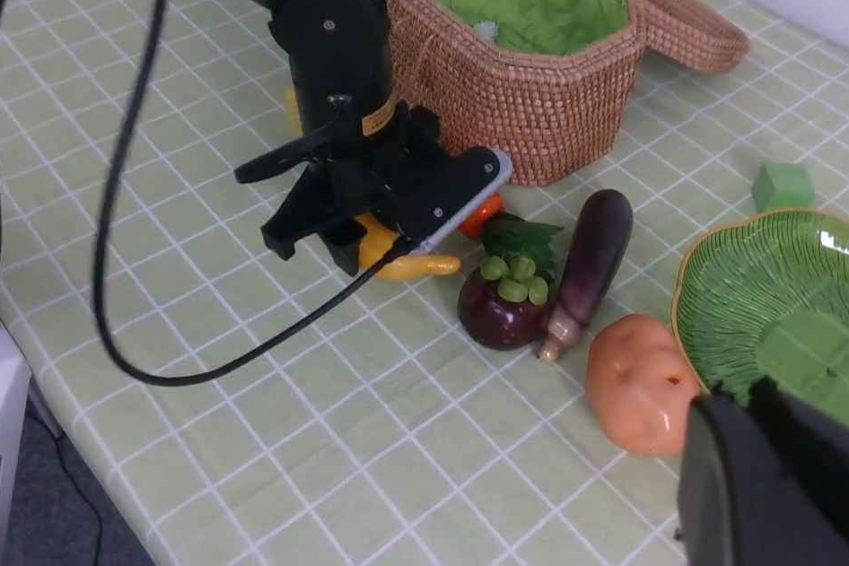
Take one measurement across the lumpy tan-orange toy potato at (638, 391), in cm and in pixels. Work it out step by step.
Physical size: about 6.6 cm
Opposite edges: (597, 416), (688, 363)
Size in pixels = sqrt((688 - 597)^2 + (416 - 363)^2) = 105 px
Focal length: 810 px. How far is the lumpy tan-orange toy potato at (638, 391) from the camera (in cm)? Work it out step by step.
Distance = focal length * physical size / size in pixels = 810 * 6.6 / 105 = 50.9 cm
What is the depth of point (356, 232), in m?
0.528
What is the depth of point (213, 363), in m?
0.564
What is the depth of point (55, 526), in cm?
127.2
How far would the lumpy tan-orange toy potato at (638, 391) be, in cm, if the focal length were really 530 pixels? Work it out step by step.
Distance = focal length * physical size / size in pixels = 530 * 6.6 / 105 = 33.3 cm
